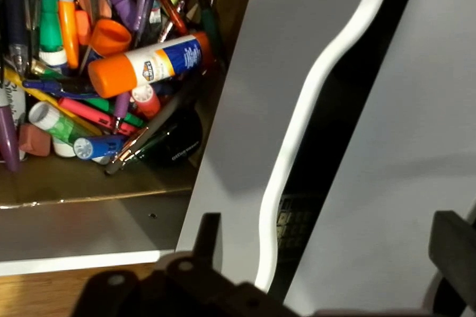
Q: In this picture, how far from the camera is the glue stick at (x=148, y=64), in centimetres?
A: 29.5 centimetres
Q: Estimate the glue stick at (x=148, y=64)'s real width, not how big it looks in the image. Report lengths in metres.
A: 0.026 metres
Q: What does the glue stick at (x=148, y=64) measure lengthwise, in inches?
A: 3.9 inches
